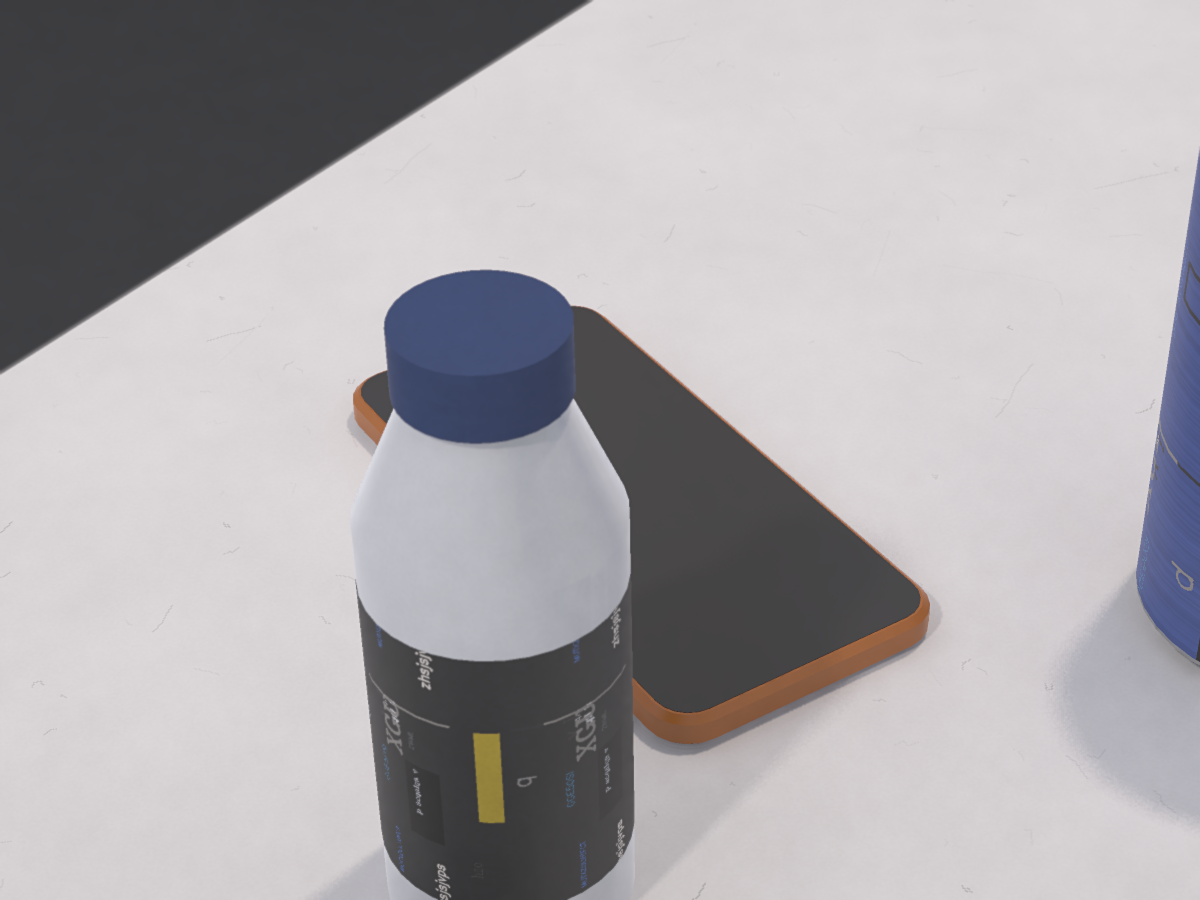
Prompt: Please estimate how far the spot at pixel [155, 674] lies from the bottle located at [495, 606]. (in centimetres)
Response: 14.1

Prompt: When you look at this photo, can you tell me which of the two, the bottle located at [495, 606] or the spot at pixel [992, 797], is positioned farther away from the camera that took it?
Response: spot at pixel [992, 797]

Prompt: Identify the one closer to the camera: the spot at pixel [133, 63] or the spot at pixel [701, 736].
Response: spot at pixel [701, 736]

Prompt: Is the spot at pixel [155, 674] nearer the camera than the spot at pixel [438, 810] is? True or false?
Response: false

